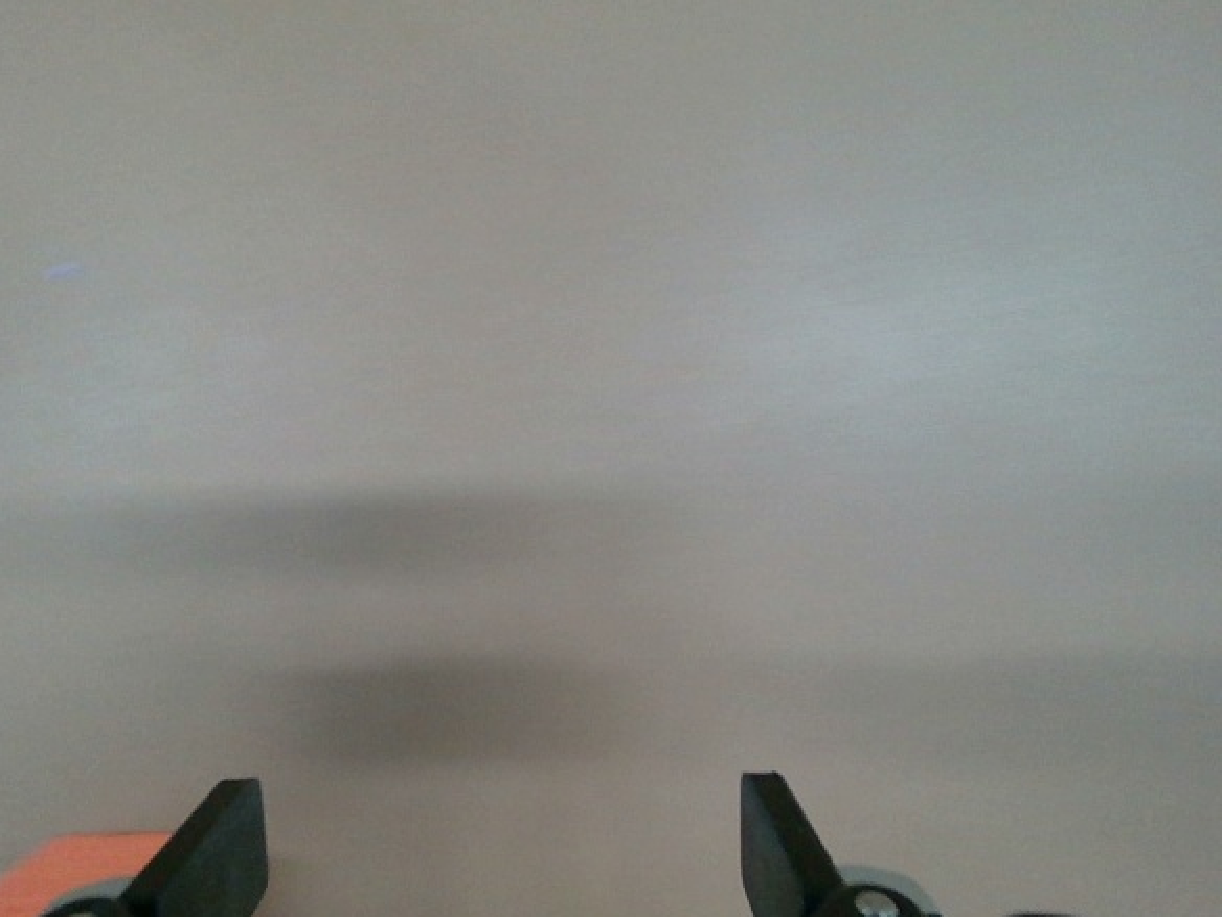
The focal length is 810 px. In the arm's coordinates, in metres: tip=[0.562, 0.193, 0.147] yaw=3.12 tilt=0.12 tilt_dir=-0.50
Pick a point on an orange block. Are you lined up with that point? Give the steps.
Orange block: pixel (65, 863)
Where the gripper would land: (565, 618)
Gap right in the image: about -0.199 m
Gap up in the image: about -0.096 m
Image right, in the arm's axes = (cos(yaw), sin(yaw)) = (cos(3.12), sin(3.12)) = (-1.000, 0.022)
Image up, in the arm's axes = (-sin(yaw), cos(yaw)) = (-0.022, -1.000)
Move = gap right * image right + gap up * image up = -0.199 * (-1.000, 0.022) + (-0.096) * (-0.022, -1.000) = (0.201, 0.092) m
New position = tip + move = (0.562, 0.193) + (0.201, 0.092) = (0.763, 0.285) m
Distance to move = sqrt(0.201^2 + 0.092^2) = 0.221 m
Lined up (within 0.02 m)? 0.221 >= 0.02, so no
